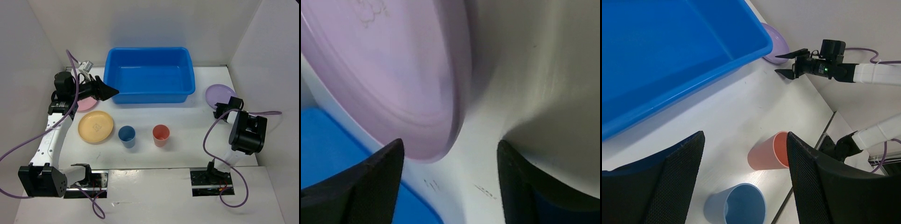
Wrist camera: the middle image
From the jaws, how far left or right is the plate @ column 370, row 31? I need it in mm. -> Should be 52 mm to the left.
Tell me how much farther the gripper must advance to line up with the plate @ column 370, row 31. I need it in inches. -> Approx. 2.7 in.
